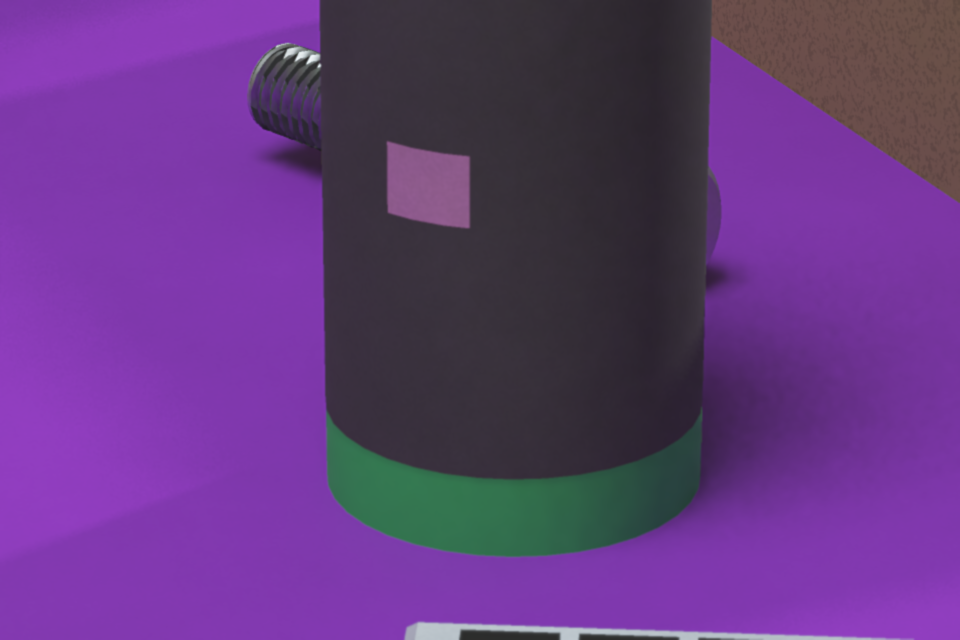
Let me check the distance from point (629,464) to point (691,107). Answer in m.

~0.064 m.

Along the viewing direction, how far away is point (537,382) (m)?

~0.739 m.

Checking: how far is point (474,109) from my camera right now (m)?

~0.720 m.

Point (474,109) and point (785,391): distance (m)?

~0.123 m.

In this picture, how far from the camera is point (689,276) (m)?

~0.752 m.

